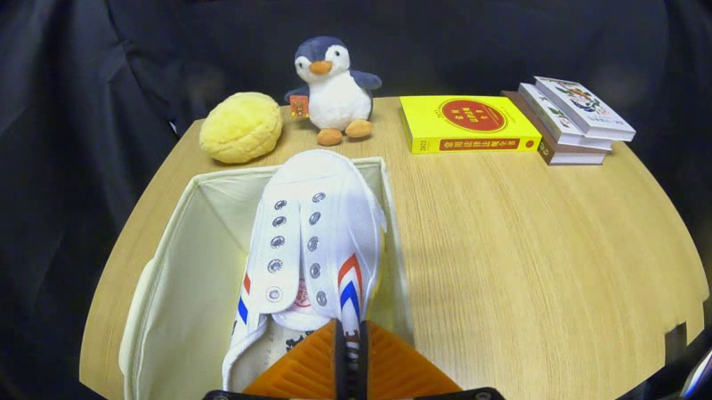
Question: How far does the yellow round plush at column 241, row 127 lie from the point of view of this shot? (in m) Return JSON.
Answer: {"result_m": 0.455}

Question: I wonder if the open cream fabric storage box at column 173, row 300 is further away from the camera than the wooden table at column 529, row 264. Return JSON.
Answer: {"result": false}

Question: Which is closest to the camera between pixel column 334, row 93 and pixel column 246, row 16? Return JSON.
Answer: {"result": "pixel column 334, row 93"}

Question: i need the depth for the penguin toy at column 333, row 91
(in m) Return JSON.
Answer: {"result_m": 0.484}

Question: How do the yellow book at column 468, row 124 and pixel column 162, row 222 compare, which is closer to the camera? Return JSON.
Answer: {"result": "pixel column 162, row 222"}

